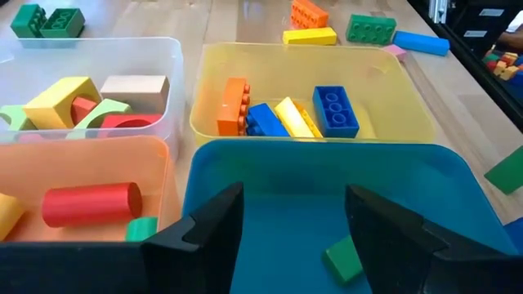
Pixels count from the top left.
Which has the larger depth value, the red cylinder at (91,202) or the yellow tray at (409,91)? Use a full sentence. Out of the red cylinder at (91,202) and the yellow tray at (409,91), the one further from the camera is the yellow tray.
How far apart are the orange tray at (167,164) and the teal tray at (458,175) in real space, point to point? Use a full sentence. The segment joining the orange tray at (167,164) and the teal tray at (458,175) has a length of 19.8 centimeters.
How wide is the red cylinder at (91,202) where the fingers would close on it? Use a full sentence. The estimated width of the red cylinder at (91,202) is 3.0 centimeters.
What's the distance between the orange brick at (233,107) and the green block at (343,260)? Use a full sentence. A straight line from the orange brick at (233,107) to the green block at (343,260) would be 16.0 centimeters long.
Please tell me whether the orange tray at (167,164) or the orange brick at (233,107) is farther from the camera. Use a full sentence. In this photo, of the orange tray at (167,164) and the orange brick at (233,107), the more distant one is the orange brick.
